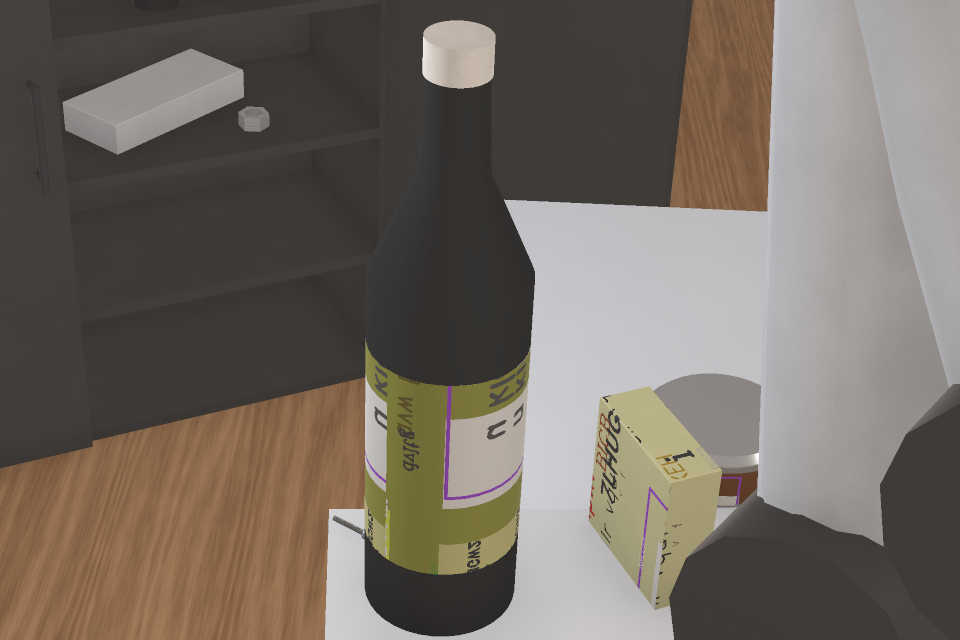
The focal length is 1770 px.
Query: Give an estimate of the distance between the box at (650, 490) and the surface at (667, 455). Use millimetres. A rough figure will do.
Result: 20 mm
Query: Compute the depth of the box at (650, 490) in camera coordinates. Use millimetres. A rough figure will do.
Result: 866 mm
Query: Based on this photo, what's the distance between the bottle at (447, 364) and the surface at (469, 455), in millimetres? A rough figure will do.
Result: 52 mm
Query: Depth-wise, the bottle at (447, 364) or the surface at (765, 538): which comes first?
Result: the surface at (765, 538)
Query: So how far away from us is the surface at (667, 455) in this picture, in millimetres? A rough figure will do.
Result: 861 mm
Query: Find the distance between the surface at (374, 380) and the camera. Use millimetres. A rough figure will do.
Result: 807 mm
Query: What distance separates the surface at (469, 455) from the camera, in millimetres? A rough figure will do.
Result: 808 mm
